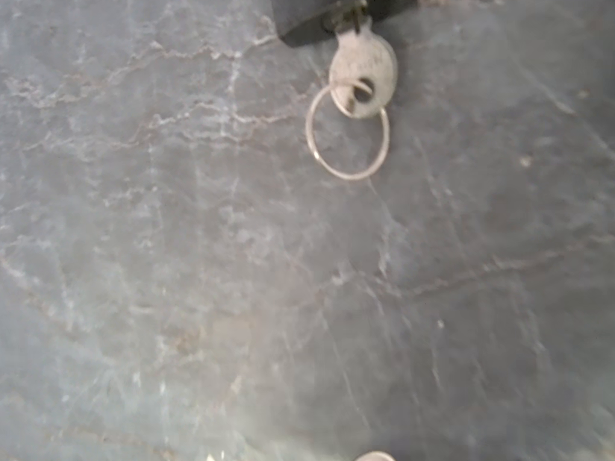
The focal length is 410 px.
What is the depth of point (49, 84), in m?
0.14
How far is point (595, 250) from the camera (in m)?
0.09
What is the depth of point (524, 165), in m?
0.09
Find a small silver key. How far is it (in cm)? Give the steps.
Position in the image: (366, 58)
Edges: (329, 68), (397, 68)
Size in the image = 397 − 329 = 68 px
Physical size ≈ 1.6 cm
Depth = focal length × physical size / size in the image = 410 × 1.6 / 68 = 9.6 cm
